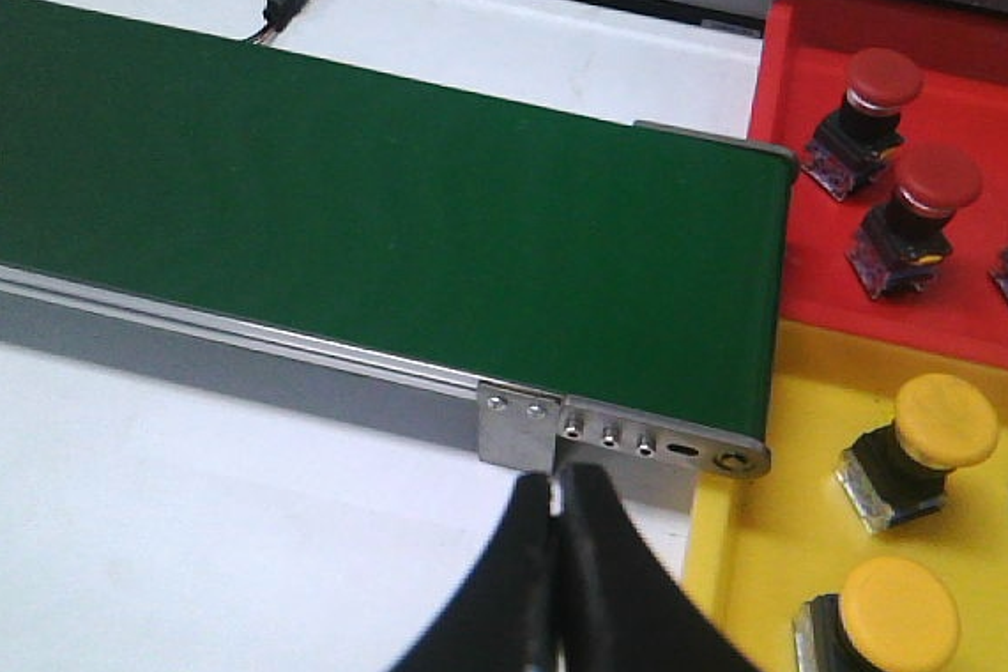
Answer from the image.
[INFO] the red-capped button near (x=885, y=76)_width: 0.035 m
[INFO] distant one of the red-capped button near (x=885, y=76), the yellow button near (x=897, y=607): the red-capped button
[INFO] est. distance the red-capped button near (x=885, y=76) to the yellow button near (x=897, y=607): 0.258 m
